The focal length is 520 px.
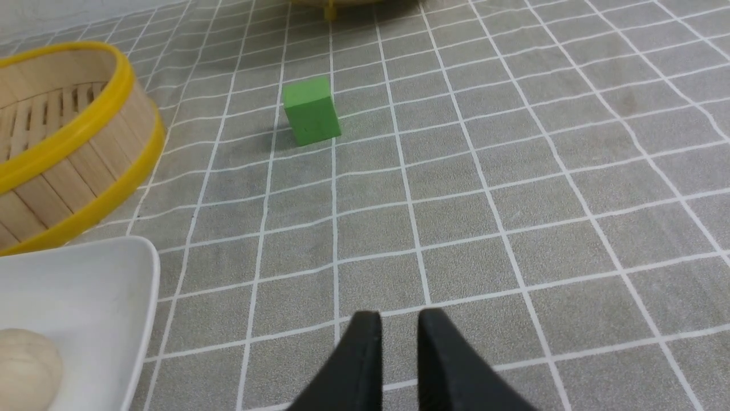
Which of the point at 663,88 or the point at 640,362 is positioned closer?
the point at 640,362

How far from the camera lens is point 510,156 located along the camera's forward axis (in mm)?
341

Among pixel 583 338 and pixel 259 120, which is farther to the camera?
pixel 259 120

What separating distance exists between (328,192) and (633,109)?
0.700 ft

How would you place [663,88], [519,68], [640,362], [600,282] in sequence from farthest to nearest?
[519,68] → [663,88] → [600,282] → [640,362]

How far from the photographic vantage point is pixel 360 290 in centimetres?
28.3

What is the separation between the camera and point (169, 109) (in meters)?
0.49

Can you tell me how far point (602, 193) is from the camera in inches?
11.81

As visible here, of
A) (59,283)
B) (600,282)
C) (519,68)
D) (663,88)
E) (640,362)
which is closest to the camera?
(640,362)

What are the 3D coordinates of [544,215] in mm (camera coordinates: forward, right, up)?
(297, 96, 0)

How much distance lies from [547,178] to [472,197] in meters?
0.05

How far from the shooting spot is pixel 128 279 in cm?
30.4

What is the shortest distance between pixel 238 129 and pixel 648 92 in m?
0.31

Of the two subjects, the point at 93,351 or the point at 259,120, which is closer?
the point at 93,351

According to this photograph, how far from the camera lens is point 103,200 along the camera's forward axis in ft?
1.23

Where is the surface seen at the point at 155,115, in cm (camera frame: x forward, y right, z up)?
(44.5, -18.9, 8.6)

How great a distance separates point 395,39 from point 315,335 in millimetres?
338

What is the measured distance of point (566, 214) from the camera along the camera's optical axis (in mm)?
294

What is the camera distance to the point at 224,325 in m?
0.28

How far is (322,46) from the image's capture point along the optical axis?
0.53m

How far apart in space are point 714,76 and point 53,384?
0.45m

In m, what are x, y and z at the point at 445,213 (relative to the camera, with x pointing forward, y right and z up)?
(0.314, 0.042, 0.001)

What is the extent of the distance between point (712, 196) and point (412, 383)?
0.19 m
